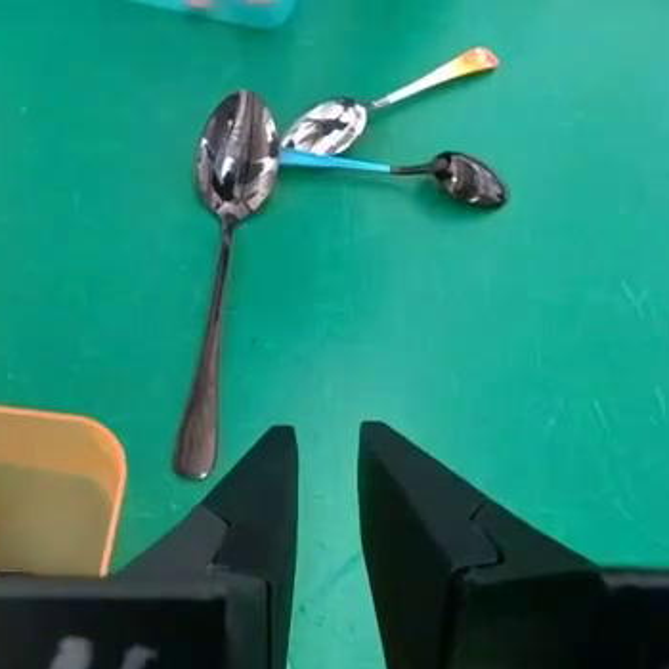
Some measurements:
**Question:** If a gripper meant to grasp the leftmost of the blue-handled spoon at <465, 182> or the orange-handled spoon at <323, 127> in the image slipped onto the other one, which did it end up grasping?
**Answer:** the blue-handled spoon

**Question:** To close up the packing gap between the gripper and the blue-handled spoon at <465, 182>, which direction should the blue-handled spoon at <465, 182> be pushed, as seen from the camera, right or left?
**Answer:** left

